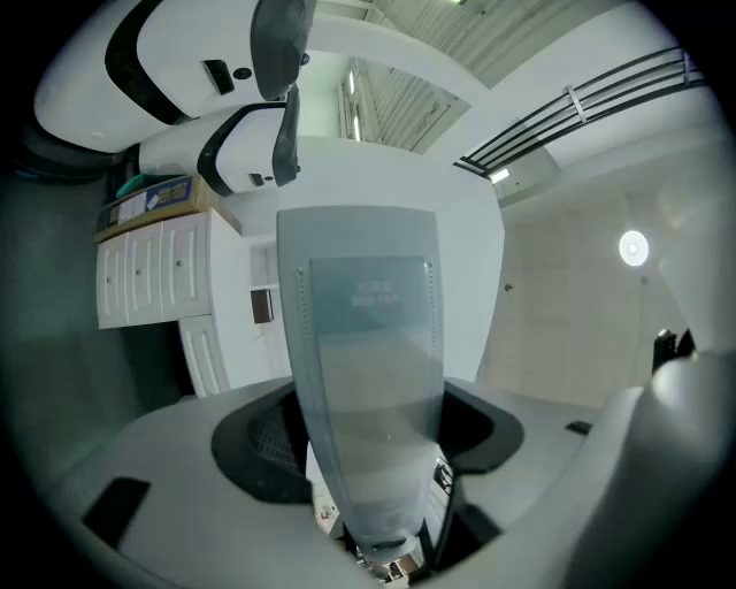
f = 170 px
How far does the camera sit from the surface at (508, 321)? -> 3.505 meters
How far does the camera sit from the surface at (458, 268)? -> 1.681 meters
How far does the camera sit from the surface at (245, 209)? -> 0.989 meters
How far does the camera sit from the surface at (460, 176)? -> 1.761 meters
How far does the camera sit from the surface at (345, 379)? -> 0.073 meters
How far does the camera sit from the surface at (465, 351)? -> 1.744 meters
